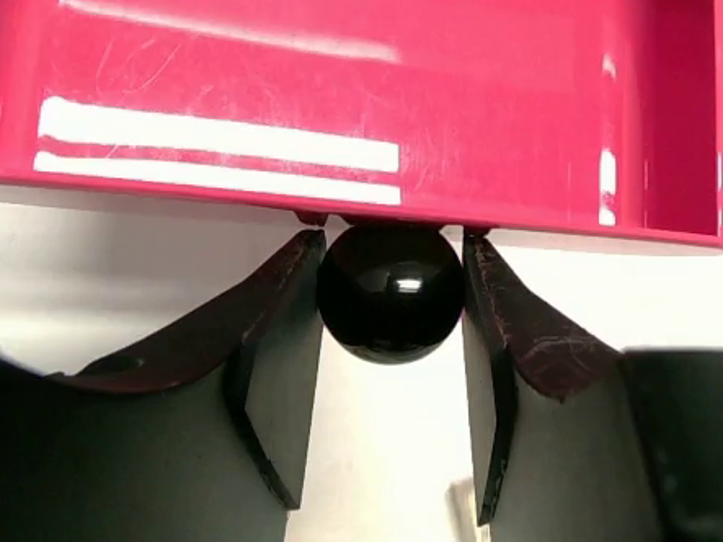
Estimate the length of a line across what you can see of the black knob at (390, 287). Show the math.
True size ≈ 2.9 cm
Edge pixels: (390, 226), (390, 363)
Size in pixels = 363 − 226 = 137 px
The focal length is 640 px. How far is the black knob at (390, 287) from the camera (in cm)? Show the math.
Depth = focal length × true size ÷ size in pixels = 640 × 2.9 ÷ 137 = 13.5 cm
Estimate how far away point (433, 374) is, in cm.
29.6
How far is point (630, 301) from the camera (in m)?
0.348
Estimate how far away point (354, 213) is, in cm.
13.7
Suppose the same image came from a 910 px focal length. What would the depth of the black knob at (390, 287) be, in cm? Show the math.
Depth = focal length × true size ÷ size in pixels = 910 × 2.9 ÷ 137 = 19.3 cm
